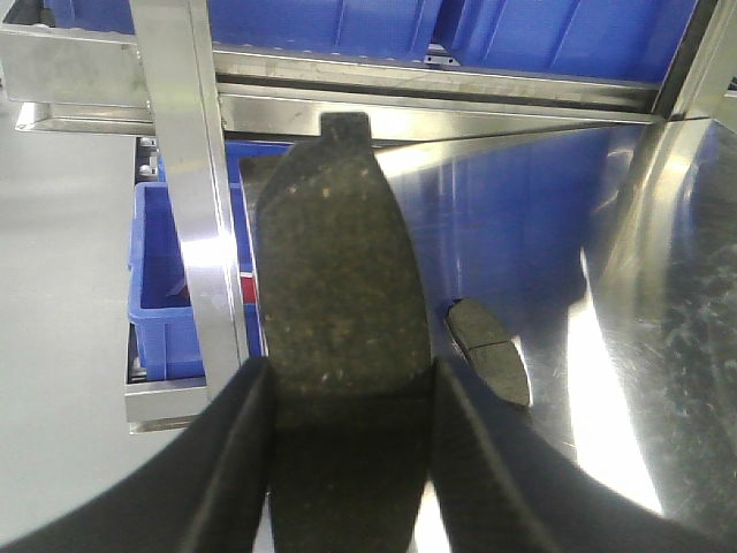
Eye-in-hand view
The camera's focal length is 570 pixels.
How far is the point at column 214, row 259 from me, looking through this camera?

Seen from the camera, the point at column 214, row 259 lies at a depth of 65.9 centimetres.

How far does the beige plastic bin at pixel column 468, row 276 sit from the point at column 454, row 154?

This photo doesn't show any beige plastic bin.

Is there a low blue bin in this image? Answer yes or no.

Yes.

